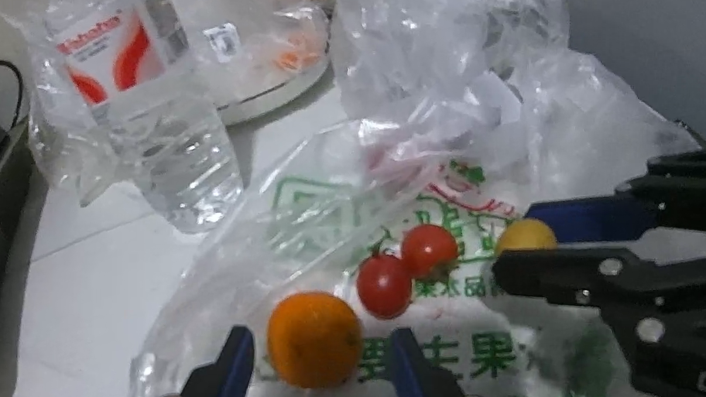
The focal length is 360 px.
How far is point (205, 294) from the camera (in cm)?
14.6
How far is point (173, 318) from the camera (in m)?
0.128
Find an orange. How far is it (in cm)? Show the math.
Position in the image: (315, 335)
Edges: (314, 291), (314, 387)
Size in the image = 387 − 291 = 96 px
Real size ≈ 3.8 cm
Distance = focal length × real size ÷ size in the image = 360 × 3.8 ÷ 96 = 14.2 cm
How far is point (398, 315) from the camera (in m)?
0.162
